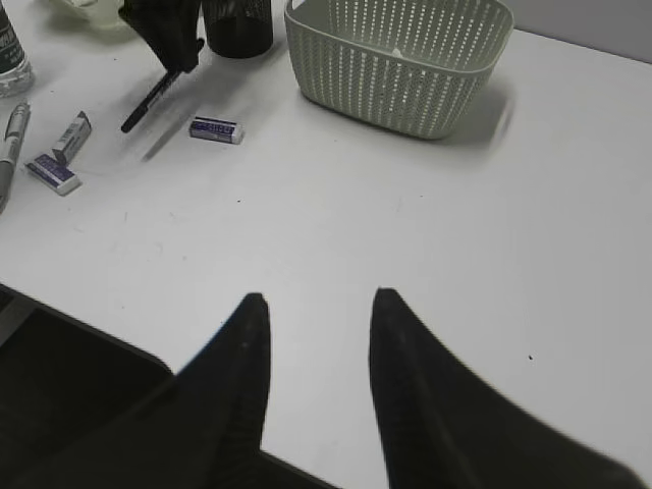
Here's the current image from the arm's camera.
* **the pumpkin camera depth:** Not in view.
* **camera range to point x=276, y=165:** 46.9cm.
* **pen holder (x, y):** x=236, y=22
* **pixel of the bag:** Bag not visible.
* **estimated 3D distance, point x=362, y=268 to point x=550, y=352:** 15.0cm.
